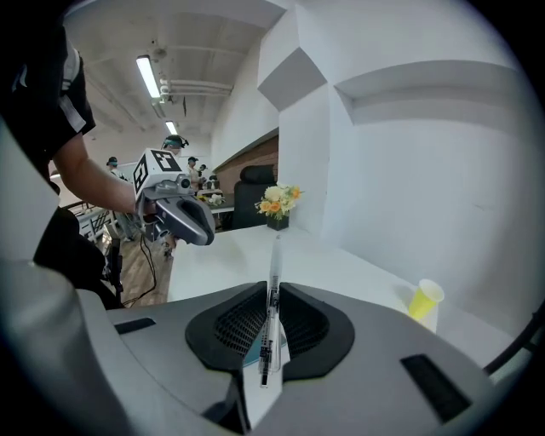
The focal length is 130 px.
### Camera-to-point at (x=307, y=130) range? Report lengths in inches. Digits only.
21.4

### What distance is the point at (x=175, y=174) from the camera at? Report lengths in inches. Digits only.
7.4

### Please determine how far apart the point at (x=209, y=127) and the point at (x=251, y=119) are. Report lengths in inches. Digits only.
149.8

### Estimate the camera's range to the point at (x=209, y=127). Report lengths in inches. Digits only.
143.1

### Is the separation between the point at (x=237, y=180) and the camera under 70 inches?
No.

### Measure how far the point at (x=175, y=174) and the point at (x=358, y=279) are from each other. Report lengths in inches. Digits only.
20.4

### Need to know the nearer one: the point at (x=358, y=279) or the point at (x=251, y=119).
point at (x=358, y=279)

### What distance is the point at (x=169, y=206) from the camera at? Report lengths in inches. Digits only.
6.5

